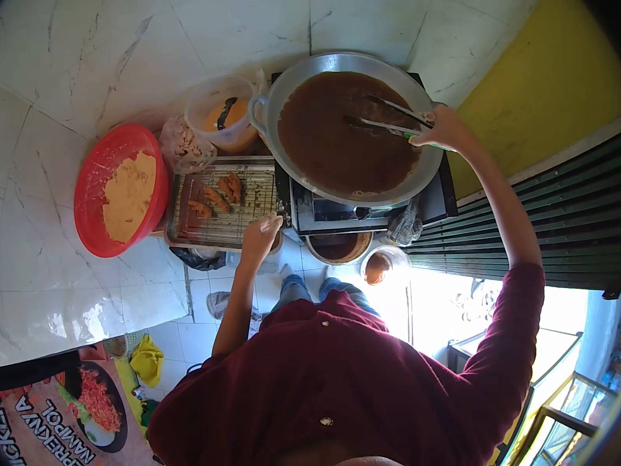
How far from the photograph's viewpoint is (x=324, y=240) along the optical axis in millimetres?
1420

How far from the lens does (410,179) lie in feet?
1.660

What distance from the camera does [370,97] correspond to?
0.529 meters

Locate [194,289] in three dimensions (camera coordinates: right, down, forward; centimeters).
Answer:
(-73.5, 36.4, 136.8)

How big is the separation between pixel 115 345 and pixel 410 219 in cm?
191.3

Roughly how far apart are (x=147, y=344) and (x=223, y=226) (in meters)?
1.354

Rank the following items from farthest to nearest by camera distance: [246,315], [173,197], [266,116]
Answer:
[173,197]
[266,116]
[246,315]

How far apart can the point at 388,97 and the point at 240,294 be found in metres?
0.592

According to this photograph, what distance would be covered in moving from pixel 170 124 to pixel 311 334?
741mm

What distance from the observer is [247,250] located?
44.0 centimetres

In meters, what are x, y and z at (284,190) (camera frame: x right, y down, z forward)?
(-0.059, -0.096, 0.535)

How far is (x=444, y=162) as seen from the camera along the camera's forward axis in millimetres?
529

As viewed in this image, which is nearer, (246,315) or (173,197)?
(246,315)

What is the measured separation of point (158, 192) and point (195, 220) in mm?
176

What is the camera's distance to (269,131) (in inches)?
19.17

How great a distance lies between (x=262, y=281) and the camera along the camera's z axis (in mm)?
1362

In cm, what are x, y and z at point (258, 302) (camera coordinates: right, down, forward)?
(-30.0, 40.5, 133.9)

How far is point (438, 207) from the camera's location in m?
0.568

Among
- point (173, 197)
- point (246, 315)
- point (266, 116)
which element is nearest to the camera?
point (246, 315)

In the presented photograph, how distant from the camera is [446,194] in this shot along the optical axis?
52.5 centimetres

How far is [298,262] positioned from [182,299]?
754 millimetres

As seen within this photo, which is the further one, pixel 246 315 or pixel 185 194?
pixel 185 194
